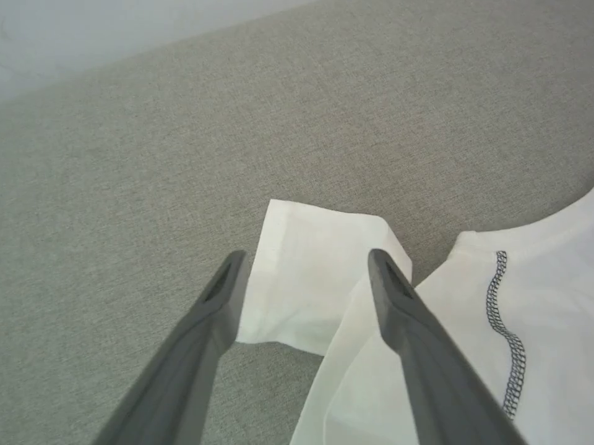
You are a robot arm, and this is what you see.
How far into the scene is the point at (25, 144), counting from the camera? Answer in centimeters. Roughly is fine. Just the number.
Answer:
25
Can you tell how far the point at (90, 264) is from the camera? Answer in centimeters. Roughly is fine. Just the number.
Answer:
20
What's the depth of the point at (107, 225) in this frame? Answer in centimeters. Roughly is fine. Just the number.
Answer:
21
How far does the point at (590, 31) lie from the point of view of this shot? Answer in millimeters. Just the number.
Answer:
264
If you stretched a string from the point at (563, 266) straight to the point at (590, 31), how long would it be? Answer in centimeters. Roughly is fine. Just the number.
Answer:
27
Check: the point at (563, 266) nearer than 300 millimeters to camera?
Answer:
Yep
